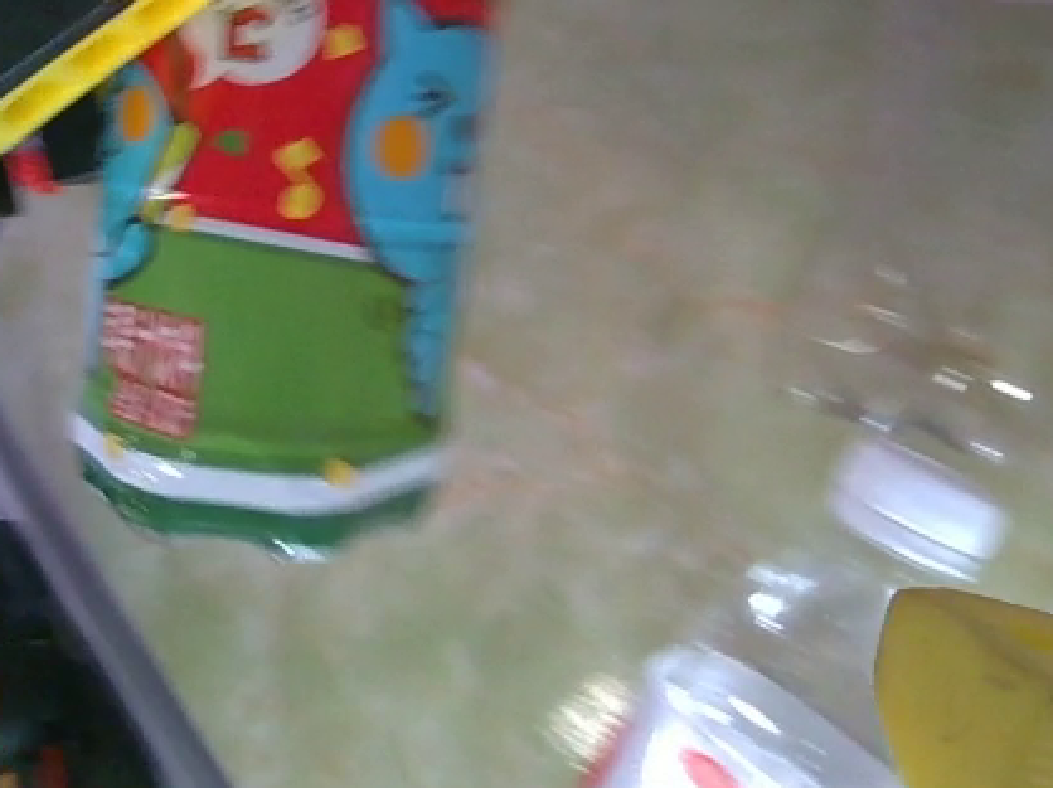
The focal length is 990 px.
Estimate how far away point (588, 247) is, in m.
0.325
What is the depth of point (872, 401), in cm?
25.5
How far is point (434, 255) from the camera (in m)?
0.146
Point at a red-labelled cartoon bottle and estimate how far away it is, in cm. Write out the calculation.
Pixel: (295, 137)
Opposite edges: (111, 97), (473, 147)
Apparent span = √((473 − 111)² + (147 − 97)²) = 365 px
Actual span ≈ 5.5 cm
Distance = focal length × actual span ÷ apparent span = 990 × 5.5 ÷ 365 = 14.9 cm
